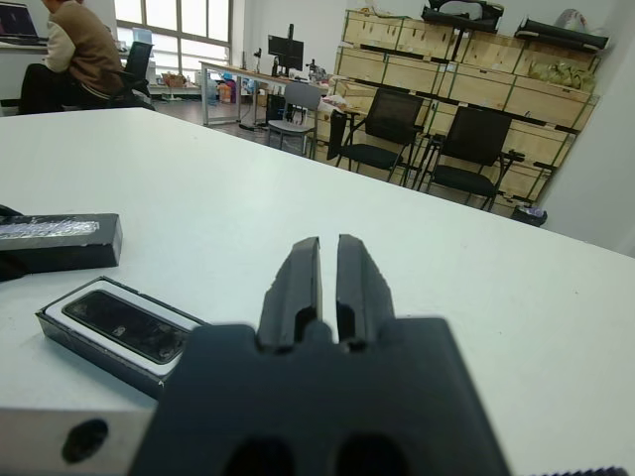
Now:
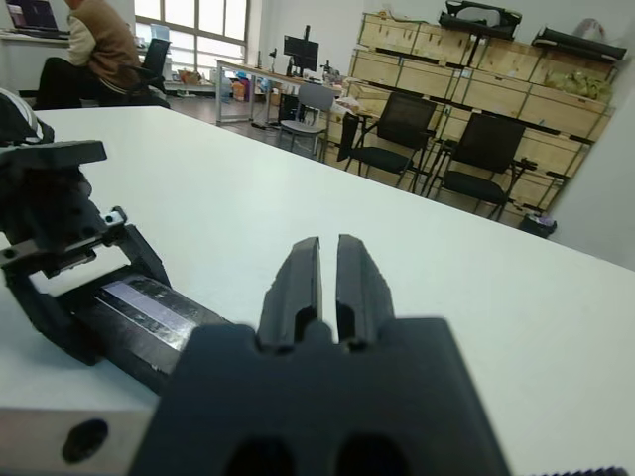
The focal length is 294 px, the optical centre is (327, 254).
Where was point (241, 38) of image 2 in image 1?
[225, 39]
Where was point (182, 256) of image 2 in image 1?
[168, 256]
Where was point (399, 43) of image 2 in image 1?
[383, 39]
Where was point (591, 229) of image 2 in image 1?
[580, 217]
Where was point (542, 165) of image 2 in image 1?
[529, 156]
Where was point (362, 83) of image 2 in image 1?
[349, 81]
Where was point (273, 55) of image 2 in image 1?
[257, 55]
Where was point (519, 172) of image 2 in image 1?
[507, 163]
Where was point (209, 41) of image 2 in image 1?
[193, 43]
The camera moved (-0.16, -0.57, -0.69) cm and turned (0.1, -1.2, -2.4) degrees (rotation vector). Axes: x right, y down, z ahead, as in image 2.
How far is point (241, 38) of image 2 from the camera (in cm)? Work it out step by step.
In image 1: (225, 39)
Lens distortion: small
With the camera's turn undone = (225, 39) rotated by (-0.1, 1.2, 2.4) degrees = (241, 37)
Disparity in y = 37 − 38 = -1 px, too small to triangulate
Depth ≈ 452.7 cm
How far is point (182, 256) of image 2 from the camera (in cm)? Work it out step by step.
In image 1: (168, 256)
Lens distortion: small
With the camera's turn undone = (168, 256) rotated by (-0.1, 1.2, 2.4) degrees = (176, 250)
Disparity in x = 176 − 182 = -6 px, too small to triangulate
Depth ≈ 30.4 cm
